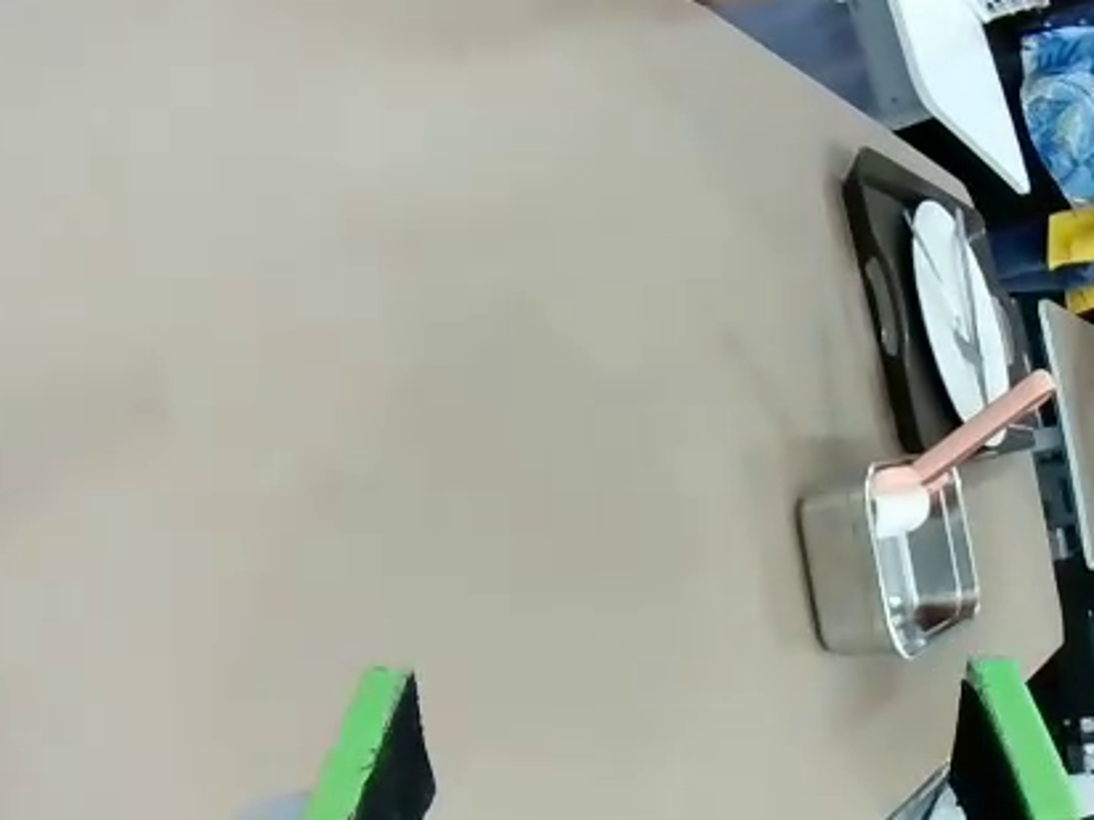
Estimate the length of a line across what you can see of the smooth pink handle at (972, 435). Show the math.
True size ≈ 11.1 cm
Endpoints: (916, 477), (1050, 378)
Size in pixels = √((1050 − 916)² + (477 − 378)²) = 167 px
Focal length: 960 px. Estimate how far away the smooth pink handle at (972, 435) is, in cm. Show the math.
Depth = focal length × true size / size in pixels = 960 × 11.1 / 167 = 63.8 cm
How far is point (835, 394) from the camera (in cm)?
69.7
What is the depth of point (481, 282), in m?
0.416
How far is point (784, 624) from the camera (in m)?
0.565
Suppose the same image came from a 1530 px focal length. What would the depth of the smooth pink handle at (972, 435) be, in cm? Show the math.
Depth = focal length × true size / size in pixels = 1530 × 11.1 / 167 = 101.7 cm
